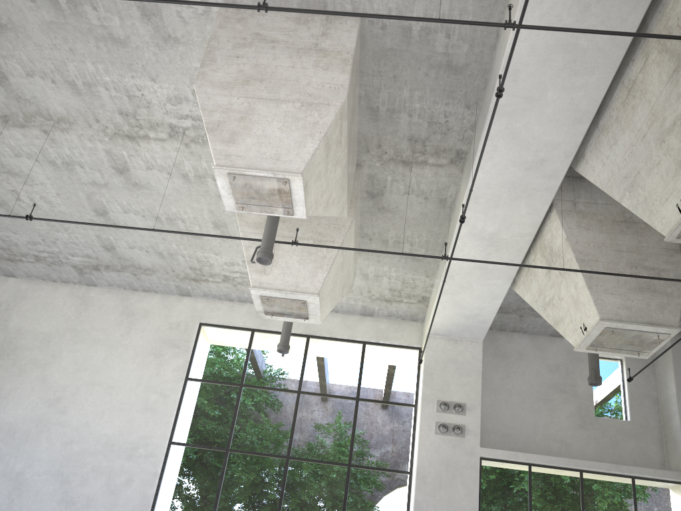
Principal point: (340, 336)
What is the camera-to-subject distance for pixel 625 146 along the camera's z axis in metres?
7.69

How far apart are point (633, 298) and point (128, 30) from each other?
338 inches

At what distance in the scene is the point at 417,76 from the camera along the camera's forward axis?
28.3 ft

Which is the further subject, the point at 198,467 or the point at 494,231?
the point at 198,467

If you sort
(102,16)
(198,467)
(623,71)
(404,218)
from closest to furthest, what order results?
(623,71) < (102,16) < (404,218) < (198,467)

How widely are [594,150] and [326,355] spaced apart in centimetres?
2242

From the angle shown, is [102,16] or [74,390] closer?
[102,16]

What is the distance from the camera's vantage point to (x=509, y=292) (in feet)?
44.9

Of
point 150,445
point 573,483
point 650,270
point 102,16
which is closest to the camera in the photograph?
point 102,16

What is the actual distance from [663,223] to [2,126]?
11.1 meters

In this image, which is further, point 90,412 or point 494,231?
point 90,412

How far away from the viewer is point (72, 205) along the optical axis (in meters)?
12.8

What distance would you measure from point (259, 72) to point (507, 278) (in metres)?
6.58

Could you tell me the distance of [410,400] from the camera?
1399 inches

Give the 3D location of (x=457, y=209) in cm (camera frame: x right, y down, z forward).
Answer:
(212, -230, 1055)

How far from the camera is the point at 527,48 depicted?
23.5 feet

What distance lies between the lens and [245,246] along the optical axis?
977 centimetres

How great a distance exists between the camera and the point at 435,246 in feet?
40.7

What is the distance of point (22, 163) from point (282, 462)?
58.8ft

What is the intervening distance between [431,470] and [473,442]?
119 centimetres

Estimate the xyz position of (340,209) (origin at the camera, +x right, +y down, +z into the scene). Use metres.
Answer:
(-0.01, -1.92, 8.80)

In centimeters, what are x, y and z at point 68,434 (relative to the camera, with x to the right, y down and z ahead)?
(-668, 239, 1437)

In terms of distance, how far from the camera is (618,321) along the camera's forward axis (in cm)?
883
